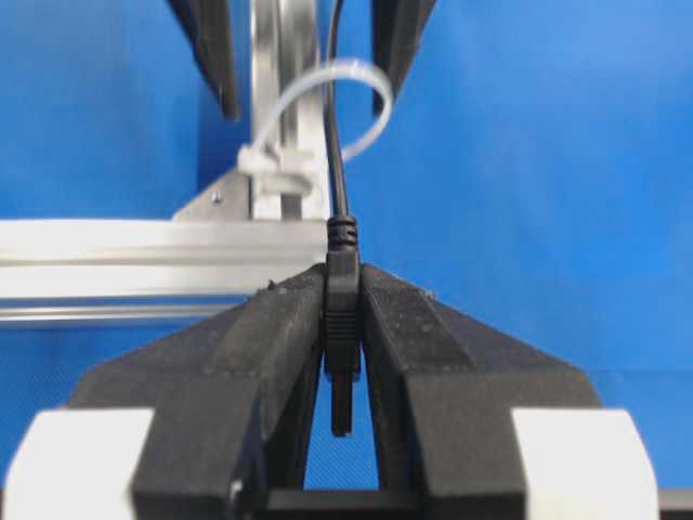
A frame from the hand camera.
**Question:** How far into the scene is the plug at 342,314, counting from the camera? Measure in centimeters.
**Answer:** 14.4

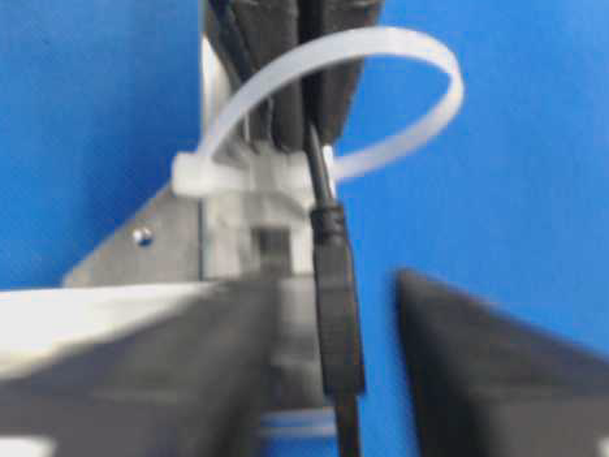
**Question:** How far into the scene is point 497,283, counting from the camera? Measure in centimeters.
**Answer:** 20.6

